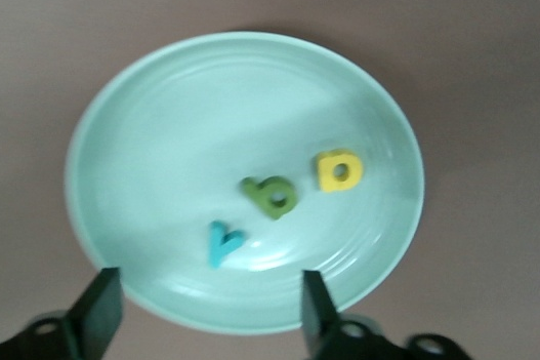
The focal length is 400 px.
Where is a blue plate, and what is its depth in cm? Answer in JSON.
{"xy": [215, 110], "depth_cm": 22.2}
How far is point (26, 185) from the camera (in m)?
0.26
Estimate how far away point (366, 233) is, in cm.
24.6
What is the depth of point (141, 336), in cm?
31.2
